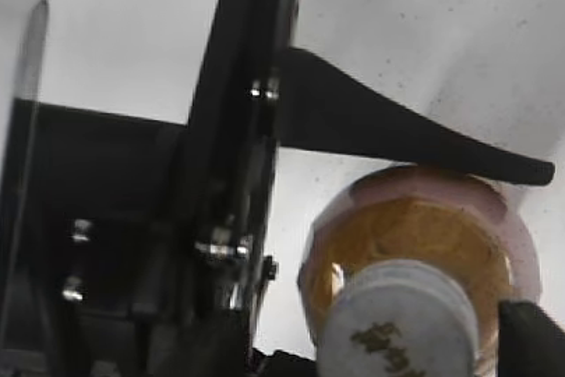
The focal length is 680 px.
Starting from the current fingertip position, how should the arm move in the gripper frame to reach the cap at 396,345? Answer in a sentence.
The move is 0.004 m to the right, 0.001 m up and 0.003 m forward.
